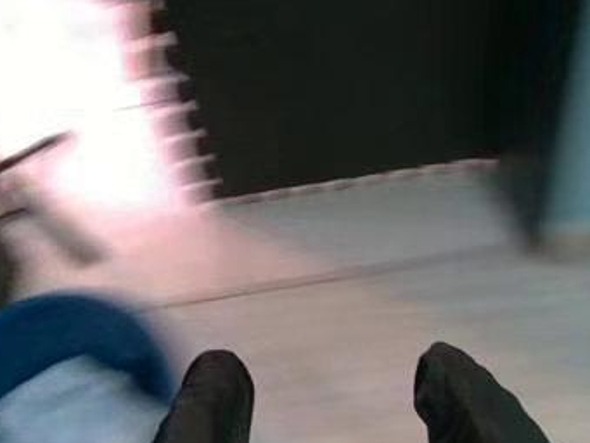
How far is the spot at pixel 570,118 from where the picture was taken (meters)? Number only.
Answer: 0.820
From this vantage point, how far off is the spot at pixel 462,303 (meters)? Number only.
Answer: 0.941
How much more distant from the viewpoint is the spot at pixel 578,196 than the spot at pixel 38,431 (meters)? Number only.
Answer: 0.163
